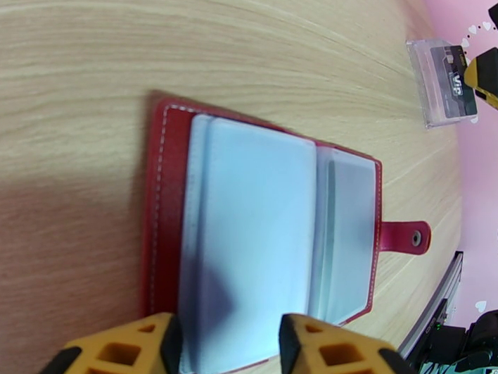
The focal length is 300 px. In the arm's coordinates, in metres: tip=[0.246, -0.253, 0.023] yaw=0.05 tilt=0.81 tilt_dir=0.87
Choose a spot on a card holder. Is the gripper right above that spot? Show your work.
Card holder: at (224, 266)
Where the gripper would land: (217, 318)
Error right in the image ≈ 0.003 m
Error up in the image ≈ 0.019 m
Image right, in the arm's axes = (cos(yaw), sin(yaw)) = (cos(0.05), sin(0.05)) = (0.999, 0.050)
Image up, in the arm's axes = (-sin(yaw), cos(yaw)) = (-0.050, 0.999)
Move = error right × image right + error up × image up = 0.003 × (0.999, 0.050) + 0.019 × (-0.050, 0.999) = (0.002, 0.019) m
New position = tip + move = (0.246, -0.253) + (0.002, 0.019) = (0.248, -0.234) m
Distance to move = √(0.002² + 0.019²) = 0.019 m
Lined up (within 0.02 m)? 0.019 < 0.02, so yes
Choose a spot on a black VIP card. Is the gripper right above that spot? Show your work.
Black VIP card: at (458, 100)
Where the gripper would land: (217, 318)
Error right in the image ≈ 0.300 m
Error up in the image ≈ 0.152 m
Image right, in the arm's axes = (cos(yaw), sin(yaw)) = (cos(0.05), sin(0.05)) = (0.999, 0.050)
Image up, in the arm's axes = (-sin(yaw), cos(yaw)) = (-0.050, 0.999)
Move = error right × image right + error up × image up = 0.300 × (0.999, 0.050) + 0.152 × (-0.050, 0.999) = (0.292, 0.167) m
New position = tip + move = (0.246, -0.253) + (0.292, 0.167) = (0.538, -0.086) m
Distance to move = √(0.292² + 0.167²) = 0.336 m
Lined up (within 0.02 m)? 0.336 ≥ 0.02, so no
